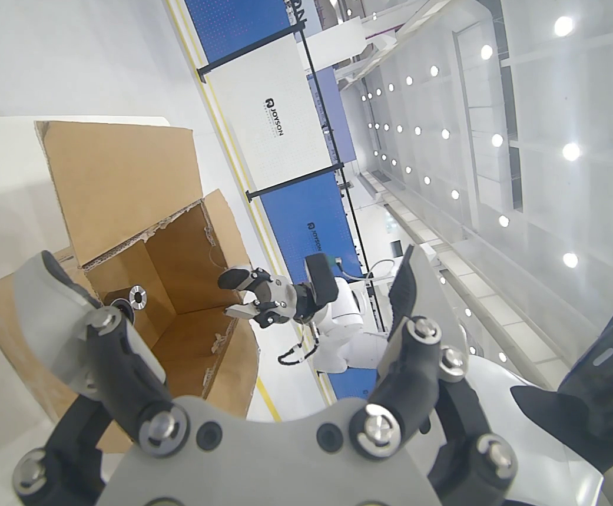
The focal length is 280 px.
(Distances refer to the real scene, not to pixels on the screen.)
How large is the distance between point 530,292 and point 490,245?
3.788 feet

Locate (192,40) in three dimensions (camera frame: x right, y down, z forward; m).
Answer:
(-1.147, -2.162, 2.584)

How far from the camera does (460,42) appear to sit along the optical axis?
16.989 ft

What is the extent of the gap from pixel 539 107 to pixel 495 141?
0.959 meters

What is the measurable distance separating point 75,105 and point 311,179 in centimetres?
228.7

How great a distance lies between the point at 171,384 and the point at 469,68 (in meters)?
6.825

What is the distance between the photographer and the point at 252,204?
3.291m

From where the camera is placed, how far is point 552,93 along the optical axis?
409.4 cm

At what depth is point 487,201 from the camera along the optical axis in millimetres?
5977

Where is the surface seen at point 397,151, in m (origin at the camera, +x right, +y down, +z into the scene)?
(2.461, -2.750, 7.755)

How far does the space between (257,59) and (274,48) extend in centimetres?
19.8

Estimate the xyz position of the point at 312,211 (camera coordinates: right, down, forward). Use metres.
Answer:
(0.066, -0.480, 3.258)

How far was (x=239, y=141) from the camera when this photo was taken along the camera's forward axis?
295.4 centimetres

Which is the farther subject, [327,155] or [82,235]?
[327,155]

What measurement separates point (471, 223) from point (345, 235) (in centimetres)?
456.3

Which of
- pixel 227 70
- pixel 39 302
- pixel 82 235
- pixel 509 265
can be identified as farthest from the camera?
pixel 509 265

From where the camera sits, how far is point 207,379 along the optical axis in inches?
15.42

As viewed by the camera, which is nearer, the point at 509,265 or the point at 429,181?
the point at 509,265

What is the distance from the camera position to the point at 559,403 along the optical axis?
469 millimetres

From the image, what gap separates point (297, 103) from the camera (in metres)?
2.770

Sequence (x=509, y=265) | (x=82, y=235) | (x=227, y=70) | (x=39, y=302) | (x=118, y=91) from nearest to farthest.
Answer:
1. (x=39, y=302)
2. (x=82, y=235)
3. (x=118, y=91)
4. (x=227, y=70)
5. (x=509, y=265)

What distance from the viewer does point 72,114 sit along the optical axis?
112.0cm
